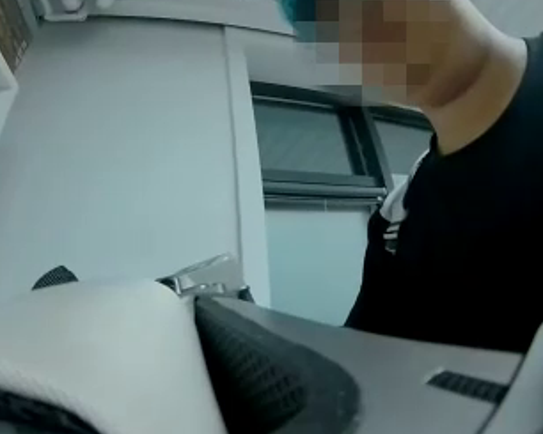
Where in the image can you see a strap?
(86, 365)

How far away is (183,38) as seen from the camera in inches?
45.56

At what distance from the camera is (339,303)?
141.3 centimetres

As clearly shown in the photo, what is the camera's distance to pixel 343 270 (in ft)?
4.850

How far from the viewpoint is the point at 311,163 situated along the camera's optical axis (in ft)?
5.694

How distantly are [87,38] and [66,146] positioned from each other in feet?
2.244

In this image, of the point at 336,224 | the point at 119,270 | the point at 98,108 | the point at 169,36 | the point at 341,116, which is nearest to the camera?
the point at 119,270

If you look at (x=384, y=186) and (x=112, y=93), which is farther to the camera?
(x=384, y=186)

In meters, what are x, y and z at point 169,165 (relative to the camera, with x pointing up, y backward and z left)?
(0.188, -0.930, 0.372)

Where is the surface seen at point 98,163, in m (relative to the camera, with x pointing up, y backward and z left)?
(0.181, -0.816, 0.616)

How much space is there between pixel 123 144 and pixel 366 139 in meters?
1.573

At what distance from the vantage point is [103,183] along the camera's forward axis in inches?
31.77

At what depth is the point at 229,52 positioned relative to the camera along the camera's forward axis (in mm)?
1224

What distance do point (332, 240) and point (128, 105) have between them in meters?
1.217

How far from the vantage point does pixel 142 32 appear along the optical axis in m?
1.073

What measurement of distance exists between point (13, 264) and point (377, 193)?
1.806 m

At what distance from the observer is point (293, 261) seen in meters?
1.376

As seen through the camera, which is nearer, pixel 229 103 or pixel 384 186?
pixel 229 103
